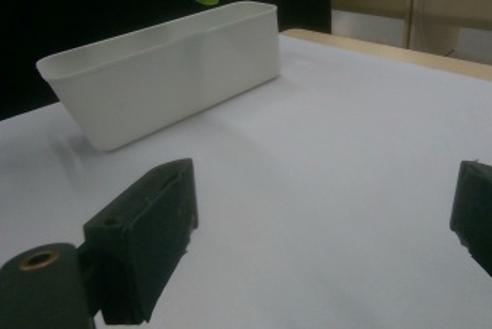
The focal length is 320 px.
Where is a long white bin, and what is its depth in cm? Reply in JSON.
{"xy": [139, 79], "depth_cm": 33.6}
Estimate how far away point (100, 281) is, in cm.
6.2
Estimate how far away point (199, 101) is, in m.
0.394
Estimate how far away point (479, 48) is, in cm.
216.9
